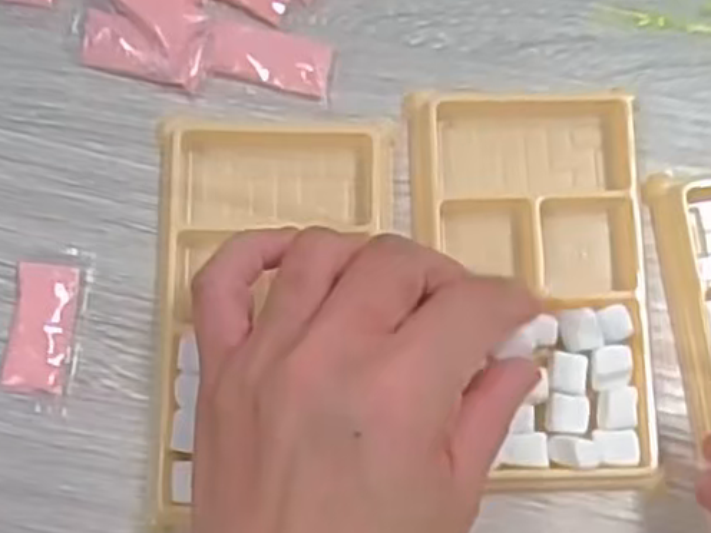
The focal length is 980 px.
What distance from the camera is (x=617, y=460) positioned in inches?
12.20

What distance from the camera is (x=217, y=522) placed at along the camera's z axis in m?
0.253

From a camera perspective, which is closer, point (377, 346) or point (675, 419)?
point (377, 346)

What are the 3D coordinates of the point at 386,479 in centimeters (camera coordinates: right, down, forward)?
(0.7, 5.1, 23.4)

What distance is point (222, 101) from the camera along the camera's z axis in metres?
0.341

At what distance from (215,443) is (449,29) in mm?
175

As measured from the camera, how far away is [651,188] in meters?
0.337

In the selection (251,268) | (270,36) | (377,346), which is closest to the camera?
(377,346)

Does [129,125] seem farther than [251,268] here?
Yes

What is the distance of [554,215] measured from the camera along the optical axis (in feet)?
1.111

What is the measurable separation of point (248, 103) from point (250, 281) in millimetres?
84

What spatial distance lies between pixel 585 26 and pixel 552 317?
109mm

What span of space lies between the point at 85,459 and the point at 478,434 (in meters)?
0.127

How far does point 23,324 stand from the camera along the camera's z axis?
322mm

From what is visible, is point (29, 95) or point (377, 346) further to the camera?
point (29, 95)

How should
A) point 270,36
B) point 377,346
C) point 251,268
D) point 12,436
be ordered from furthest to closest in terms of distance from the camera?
point 270,36, point 12,436, point 251,268, point 377,346

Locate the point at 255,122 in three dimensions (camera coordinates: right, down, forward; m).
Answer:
(-0.034, -0.049, 0.339)

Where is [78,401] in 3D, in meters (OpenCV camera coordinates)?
(-0.090, 0.044, 0.317)

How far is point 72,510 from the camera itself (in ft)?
1.014

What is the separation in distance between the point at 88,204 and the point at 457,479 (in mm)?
158

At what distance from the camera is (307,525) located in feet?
0.772

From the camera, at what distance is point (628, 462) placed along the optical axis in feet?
1.018

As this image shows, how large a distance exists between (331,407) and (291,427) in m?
0.012
